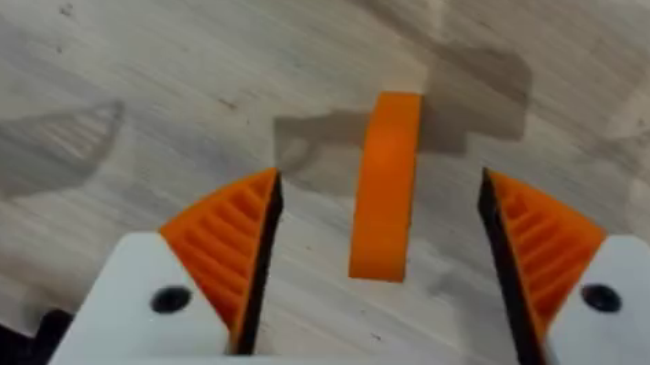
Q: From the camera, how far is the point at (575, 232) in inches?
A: 5.5
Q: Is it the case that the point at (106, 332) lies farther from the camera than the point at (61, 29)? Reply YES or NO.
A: NO
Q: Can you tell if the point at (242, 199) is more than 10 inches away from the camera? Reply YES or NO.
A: NO
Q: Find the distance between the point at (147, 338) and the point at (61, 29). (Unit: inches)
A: 8.0
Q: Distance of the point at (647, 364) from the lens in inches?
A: 3.9
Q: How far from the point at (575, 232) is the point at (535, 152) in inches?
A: 4.2
